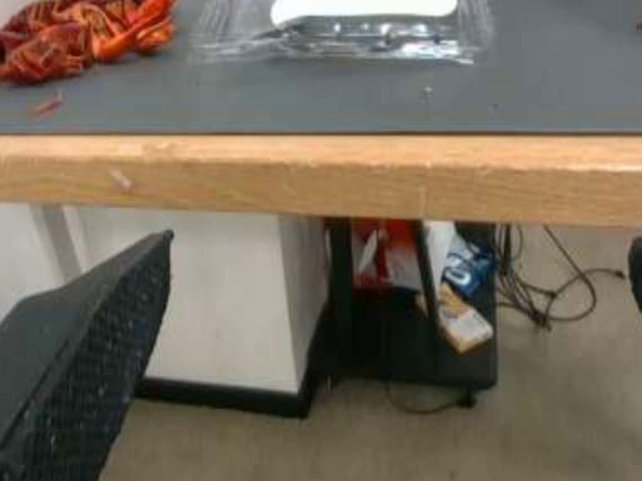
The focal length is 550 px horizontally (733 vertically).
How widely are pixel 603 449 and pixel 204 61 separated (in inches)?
41.32

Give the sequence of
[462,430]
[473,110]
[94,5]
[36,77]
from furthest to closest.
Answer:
[462,430], [94,5], [36,77], [473,110]

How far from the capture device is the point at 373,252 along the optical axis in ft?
4.54

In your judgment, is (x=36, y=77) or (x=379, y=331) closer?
(x=36, y=77)

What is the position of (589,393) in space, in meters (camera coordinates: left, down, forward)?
(-0.609, 0.262, 1.200)

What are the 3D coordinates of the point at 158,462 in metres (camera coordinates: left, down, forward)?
(0.354, 0.369, 1.233)

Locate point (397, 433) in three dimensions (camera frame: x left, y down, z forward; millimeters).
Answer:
(-171, 319, 1195)

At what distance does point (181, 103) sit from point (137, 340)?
0.820 feet

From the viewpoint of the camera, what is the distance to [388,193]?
25.2cm

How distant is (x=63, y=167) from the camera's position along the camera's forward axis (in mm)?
300

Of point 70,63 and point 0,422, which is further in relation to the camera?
point 70,63

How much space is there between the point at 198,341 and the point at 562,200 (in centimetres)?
113.4

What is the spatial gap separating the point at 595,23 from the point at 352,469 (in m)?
0.91

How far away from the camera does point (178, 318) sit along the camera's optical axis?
1273 mm

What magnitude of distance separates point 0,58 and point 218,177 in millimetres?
256

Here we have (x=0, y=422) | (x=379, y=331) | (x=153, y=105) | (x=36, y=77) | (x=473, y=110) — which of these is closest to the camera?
(x=0, y=422)

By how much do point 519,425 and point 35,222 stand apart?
1085mm

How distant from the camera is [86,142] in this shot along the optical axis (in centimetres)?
30.9

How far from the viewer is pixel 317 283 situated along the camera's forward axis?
4.428 feet

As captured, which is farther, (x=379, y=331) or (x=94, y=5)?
(x=379, y=331)

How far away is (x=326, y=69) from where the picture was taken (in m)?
0.36

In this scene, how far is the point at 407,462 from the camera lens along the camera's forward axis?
44.85 inches

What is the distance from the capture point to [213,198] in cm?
28.0
